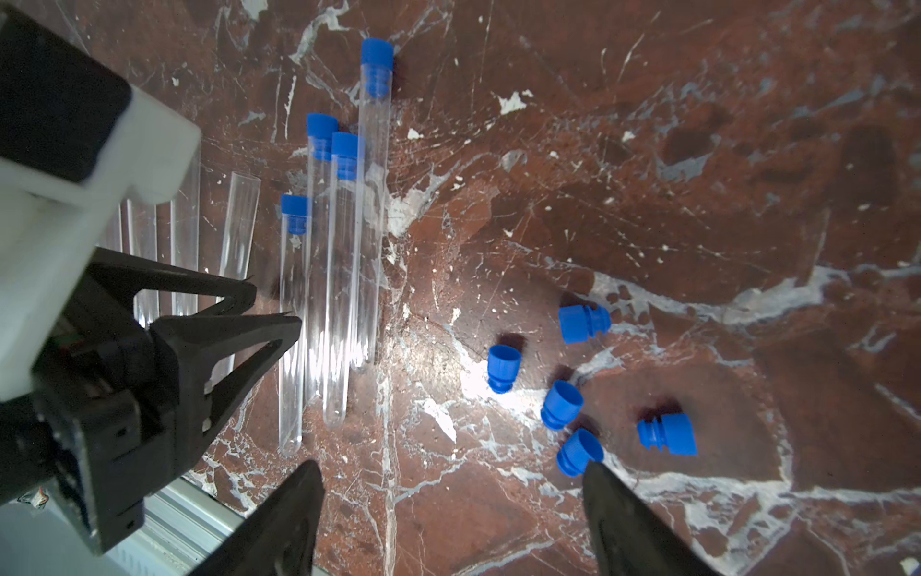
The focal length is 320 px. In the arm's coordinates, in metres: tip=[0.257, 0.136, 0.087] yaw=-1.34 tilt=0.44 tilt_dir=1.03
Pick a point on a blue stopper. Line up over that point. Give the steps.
Blue stopper: pixel (503, 363)
Spot straight below the gripper: (496, 377)
Error right in the image ≈ 0.004 m
Error up in the image ≈ 0.007 m
Image right, in the arm's axes = (cos(yaw), sin(yaw)) = (cos(-1.34), sin(-1.34)) = (0.229, -0.973)
Image up, in the arm's axes = (-sin(yaw), cos(yaw)) = (0.973, 0.229)
Move = error right × image right + error up × image up = 0.004 × (0.229, -0.973) + 0.007 × (0.973, 0.229) = (0.008, -0.002) m
New position = tip + move = (0.257, 0.136) + (0.008, -0.002) = (0.265, 0.134) m
Distance to move = √(0.008² + (-0.002)²) = 0.008 m
Lined up already (within 0.02 m)? 0.008 < 0.02, so yes
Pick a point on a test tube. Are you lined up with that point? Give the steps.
Test tube: pixel (375, 49)
Spot straight below the gripper: (496, 377)
Error right in the image ≈ -0.060 m
Error up in the image ≈ 0.143 m
Image right, in the arm's axes = (cos(yaw), sin(yaw)) = (cos(-1.34), sin(-1.34)) = (0.229, -0.973)
Image up, in the arm's axes = (-sin(yaw), cos(yaw)) = (0.973, 0.229)
Move = error right × image right + error up × image up = -0.060 × (0.229, -0.973) + 0.143 × (0.973, 0.229) = (0.125, 0.091) m
New position = tip + move = (0.257, 0.136) + (0.125, 0.091) = (0.382, 0.227) m
Distance to move = √(0.125² + 0.091²) = 0.155 m
Lined up (within 0.02 m)? 0.155 ≥ 0.02, so no
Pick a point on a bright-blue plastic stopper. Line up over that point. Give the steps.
Bright-blue plastic stopper: pixel (667, 433)
Spot straight below the gripper: (496, 377)
Error right in the image ≈ 0.074 m
Error up in the image ≈ -0.013 m
Image right, in the arm's axes = (cos(yaw), sin(yaw)) = (cos(-1.34), sin(-1.34)) = (0.229, -0.973)
Image up, in the arm's axes = (-sin(yaw), cos(yaw)) = (0.973, 0.229)
Move = error right × image right + error up × image up = 0.074 × (0.229, -0.973) + (-0.013) × (0.973, 0.229) = (0.004, -0.075) m
New position = tip + move = (0.257, 0.136) + (0.004, -0.075) = (0.261, 0.061) m
Distance to move = √(0.004² + (-0.075)²) = 0.075 m
Lined up already (within 0.02 m)? 0.075 ≥ 0.02, so no
